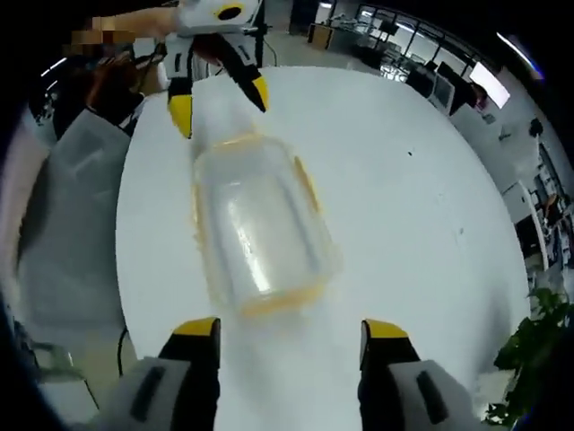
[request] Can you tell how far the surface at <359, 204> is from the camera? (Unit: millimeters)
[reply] The depth is 263 mm.
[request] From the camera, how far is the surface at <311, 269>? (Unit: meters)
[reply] 0.220 m or so.
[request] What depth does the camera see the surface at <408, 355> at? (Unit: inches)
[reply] About 2.3 in from the camera.
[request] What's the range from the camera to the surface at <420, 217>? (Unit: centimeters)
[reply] Maybe 26.9 cm.
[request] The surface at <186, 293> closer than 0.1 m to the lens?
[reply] No
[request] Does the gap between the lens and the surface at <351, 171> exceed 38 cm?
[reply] No
